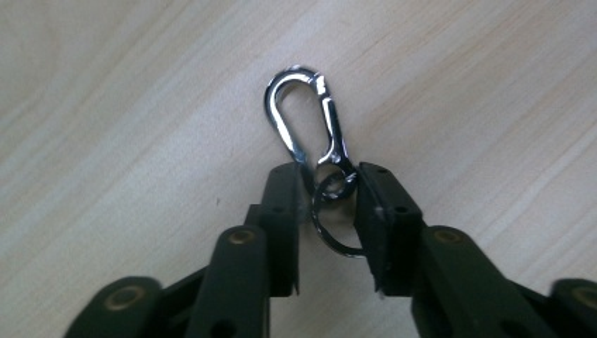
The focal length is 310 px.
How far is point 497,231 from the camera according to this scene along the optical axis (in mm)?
117

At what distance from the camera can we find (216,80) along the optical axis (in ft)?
0.356

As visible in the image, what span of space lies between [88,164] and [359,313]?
4.47 inches

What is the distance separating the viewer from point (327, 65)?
11.0cm

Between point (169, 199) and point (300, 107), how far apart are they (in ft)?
0.188

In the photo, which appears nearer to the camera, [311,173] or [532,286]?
[311,173]

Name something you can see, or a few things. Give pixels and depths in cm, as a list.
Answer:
- carabiner [304,113]: 11.1 cm

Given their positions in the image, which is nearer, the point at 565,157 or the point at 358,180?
the point at 358,180

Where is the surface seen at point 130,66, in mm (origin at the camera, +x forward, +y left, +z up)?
(107, 59, 36)

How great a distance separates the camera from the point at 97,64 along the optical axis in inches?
4.18

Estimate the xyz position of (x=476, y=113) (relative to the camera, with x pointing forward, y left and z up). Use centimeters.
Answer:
(11.4, -6.7, 2.1)

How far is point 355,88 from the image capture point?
111mm

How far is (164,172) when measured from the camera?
0.357ft

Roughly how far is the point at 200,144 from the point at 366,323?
0.301 feet

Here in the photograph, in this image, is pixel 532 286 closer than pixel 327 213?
No

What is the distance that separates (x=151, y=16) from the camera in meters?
0.106

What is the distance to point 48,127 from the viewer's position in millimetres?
106

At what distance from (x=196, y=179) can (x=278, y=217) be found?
51mm
